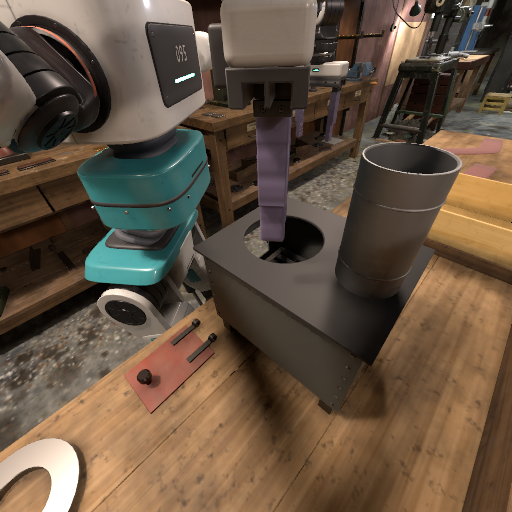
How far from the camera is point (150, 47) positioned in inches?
12.85

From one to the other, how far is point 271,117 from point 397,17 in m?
5.397

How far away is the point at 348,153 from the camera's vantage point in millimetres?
3376

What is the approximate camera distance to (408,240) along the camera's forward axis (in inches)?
9.18

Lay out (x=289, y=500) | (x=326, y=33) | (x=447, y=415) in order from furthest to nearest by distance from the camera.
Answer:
1. (x=326, y=33)
2. (x=447, y=415)
3. (x=289, y=500)

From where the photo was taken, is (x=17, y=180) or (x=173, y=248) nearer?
(x=173, y=248)

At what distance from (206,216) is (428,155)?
218.6 cm

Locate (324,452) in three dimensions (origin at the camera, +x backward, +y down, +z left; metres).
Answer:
(-0.356, 0.281, -0.098)

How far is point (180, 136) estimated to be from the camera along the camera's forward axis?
1.837ft

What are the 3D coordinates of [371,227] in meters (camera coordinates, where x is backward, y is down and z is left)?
(-0.238, -0.027, -0.110)

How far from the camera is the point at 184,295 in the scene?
160.6cm

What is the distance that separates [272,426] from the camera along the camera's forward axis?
0.382m

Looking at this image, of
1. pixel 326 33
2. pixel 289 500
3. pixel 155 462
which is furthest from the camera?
pixel 326 33

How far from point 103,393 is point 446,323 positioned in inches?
25.97

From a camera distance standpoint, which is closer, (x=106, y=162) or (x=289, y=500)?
(x=289, y=500)

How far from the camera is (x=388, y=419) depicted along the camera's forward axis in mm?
383

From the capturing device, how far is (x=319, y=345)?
0.969 feet

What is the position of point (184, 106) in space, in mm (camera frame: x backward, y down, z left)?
(-436, -262, 125)

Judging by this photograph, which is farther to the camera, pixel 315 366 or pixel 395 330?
pixel 395 330

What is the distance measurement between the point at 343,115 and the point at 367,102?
1004mm

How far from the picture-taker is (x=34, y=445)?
0.366 meters

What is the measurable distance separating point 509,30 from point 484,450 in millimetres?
12471
